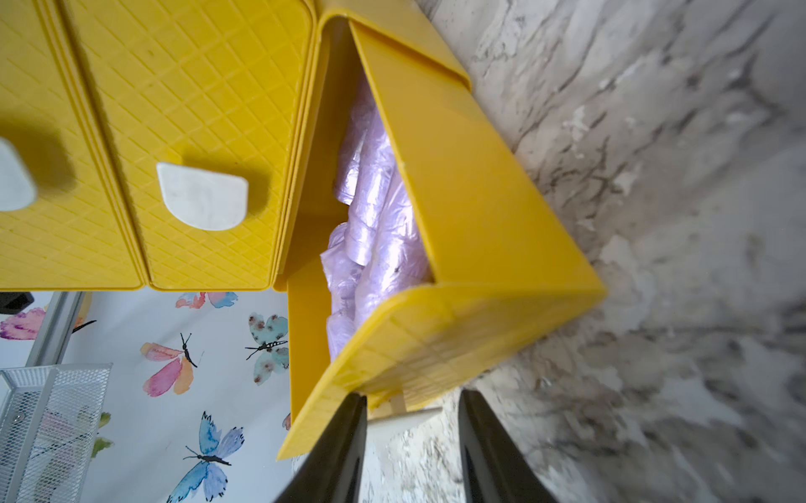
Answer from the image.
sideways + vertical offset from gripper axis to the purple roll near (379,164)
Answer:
left 1.3 cm / up 6.2 cm
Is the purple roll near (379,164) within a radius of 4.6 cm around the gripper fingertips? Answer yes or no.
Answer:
no
